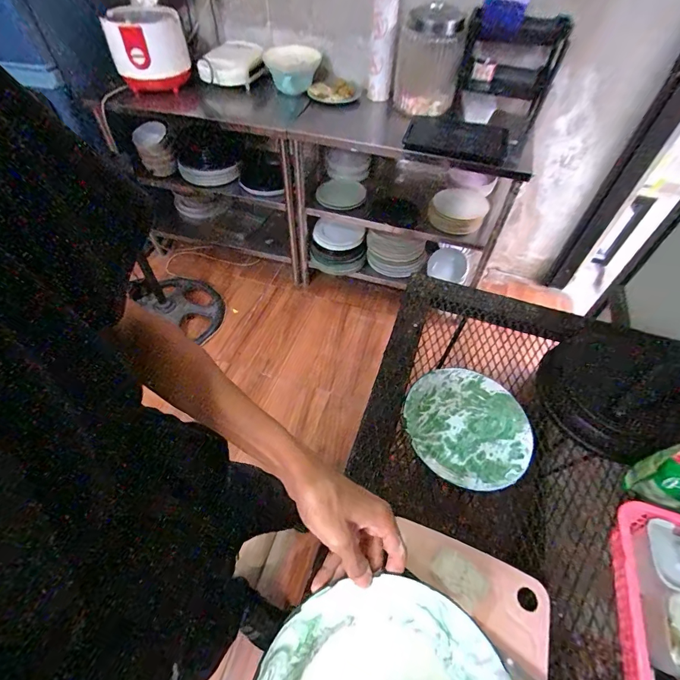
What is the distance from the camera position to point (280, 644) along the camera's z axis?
0.314 meters

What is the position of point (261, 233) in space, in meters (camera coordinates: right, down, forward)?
(-0.370, -0.506, 1.769)

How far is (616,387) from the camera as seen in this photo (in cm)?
64.4

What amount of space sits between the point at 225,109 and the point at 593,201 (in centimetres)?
164.7

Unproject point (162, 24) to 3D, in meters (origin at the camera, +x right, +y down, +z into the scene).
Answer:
(-0.587, -1.046, 1.236)

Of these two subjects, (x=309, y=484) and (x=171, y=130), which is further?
(x=171, y=130)

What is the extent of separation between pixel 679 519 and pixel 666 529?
0.104 feet

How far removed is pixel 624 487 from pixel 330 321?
1303 millimetres

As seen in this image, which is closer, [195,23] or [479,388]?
[479,388]

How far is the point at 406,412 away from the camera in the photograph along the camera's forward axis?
0.629 metres

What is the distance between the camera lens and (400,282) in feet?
5.609

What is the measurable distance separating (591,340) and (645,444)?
22.1cm

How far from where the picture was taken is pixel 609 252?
2.183 meters

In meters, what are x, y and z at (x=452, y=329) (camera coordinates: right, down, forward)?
(0.237, -0.022, 0.791)

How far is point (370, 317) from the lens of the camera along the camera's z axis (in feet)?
5.642

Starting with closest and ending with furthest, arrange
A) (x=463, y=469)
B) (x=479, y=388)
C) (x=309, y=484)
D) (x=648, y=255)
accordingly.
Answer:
(x=309, y=484)
(x=463, y=469)
(x=479, y=388)
(x=648, y=255)

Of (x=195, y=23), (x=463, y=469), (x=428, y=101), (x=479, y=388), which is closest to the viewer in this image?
(x=463, y=469)

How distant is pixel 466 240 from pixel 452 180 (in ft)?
1.059

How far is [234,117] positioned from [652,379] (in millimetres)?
1565

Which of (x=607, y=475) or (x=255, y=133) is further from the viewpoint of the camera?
(x=255, y=133)

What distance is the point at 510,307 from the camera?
0.805 metres

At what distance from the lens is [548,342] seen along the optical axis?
761mm

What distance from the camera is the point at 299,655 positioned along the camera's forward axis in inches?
12.43
